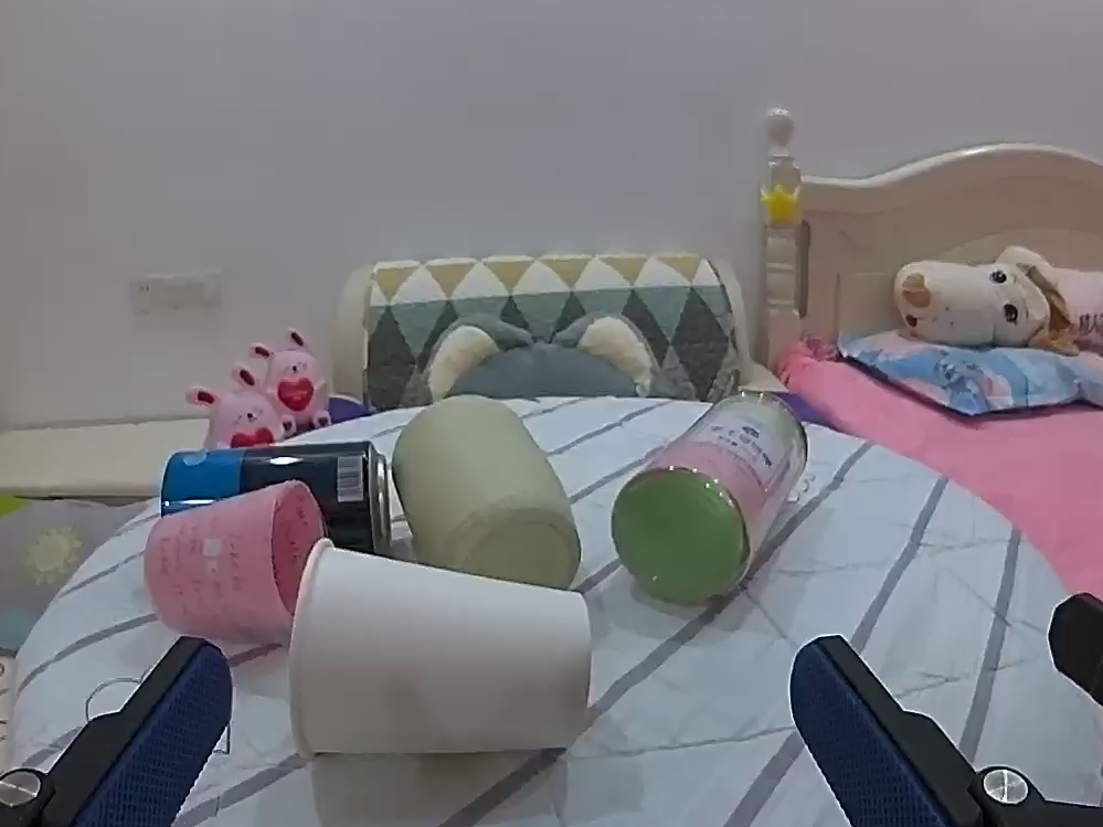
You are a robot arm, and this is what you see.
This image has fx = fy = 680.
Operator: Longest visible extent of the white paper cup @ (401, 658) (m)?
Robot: 0.087 m
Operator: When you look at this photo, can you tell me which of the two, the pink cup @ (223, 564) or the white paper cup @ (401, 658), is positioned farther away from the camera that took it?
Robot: the pink cup
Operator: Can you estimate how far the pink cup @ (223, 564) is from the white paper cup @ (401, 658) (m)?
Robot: 0.103 m
